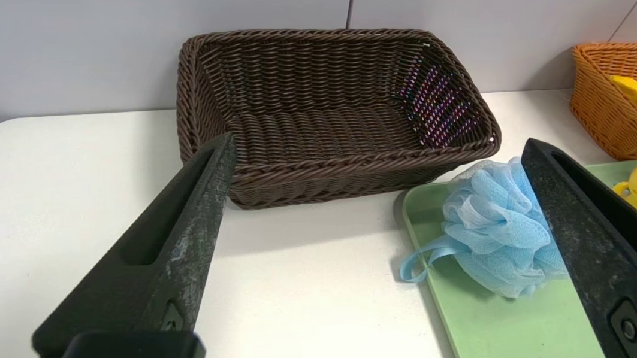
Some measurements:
the dark brown basket at pixel (352, 110) physical width = 18.8cm
physical length of the dark brown basket at pixel (352, 110) = 29.3cm
